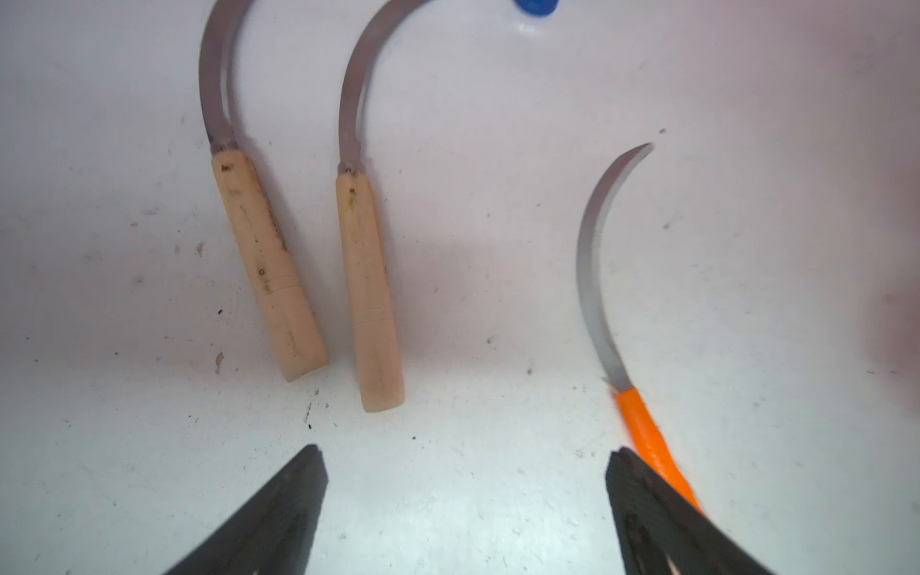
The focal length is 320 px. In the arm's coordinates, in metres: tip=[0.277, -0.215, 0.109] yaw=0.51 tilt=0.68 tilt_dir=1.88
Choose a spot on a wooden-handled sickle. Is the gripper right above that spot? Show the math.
Wooden-handled sickle: at (298, 346)
Where the gripper would land: (435, 407)
Offset right in the image ≈ -0.072 m
Offset up in the image ≈ 0.032 m
Image right, in the arm's axes = (cos(yaw), sin(yaw)) = (cos(0.51), sin(0.51)) = (0.873, 0.488)
Image up, in the arm's axes = (-sin(yaw), cos(yaw)) = (-0.488, 0.873)
Move = offset right × image right + offset up × image up = -0.072 × (0.873, 0.488) + 0.032 × (-0.488, 0.873) = (-0.078, -0.007) m
New position = tip + move = (0.277, -0.215) + (-0.078, -0.007) = (0.199, -0.222) m
Length of the move = √((-0.078)² + (-0.007)²) = 0.078 m
Lined up (within 0.02 m)? 0.078 ≥ 0.02, so no
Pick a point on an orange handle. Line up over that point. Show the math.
Orange handle: at (647, 436)
Where the gripper would land: (435, 407)
Offset right in the image ≈ 0.127 m
Offset up in the image ≈ -0.017 m
Image right, in the arm's axes = (cos(yaw), sin(yaw)) = (cos(0.51), sin(0.51)) = (0.873, 0.488)
Image up, in the arm's axes = (-sin(yaw), cos(yaw)) = (-0.488, 0.873)
Move = offset right × image right + offset up × image up = 0.127 × (0.873, 0.488) + (-0.017) × (-0.488, 0.873) = (0.119, 0.047) m
New position = tip + move = (0.277, -0.215) + (0.119, 0.047) = (0.396, -0.168) m
Length of the move = √(0.119² + 0.047²) = 0.128 m
Already lined up (within 0.02 m)? 0.128 ≥ 0.02, so no
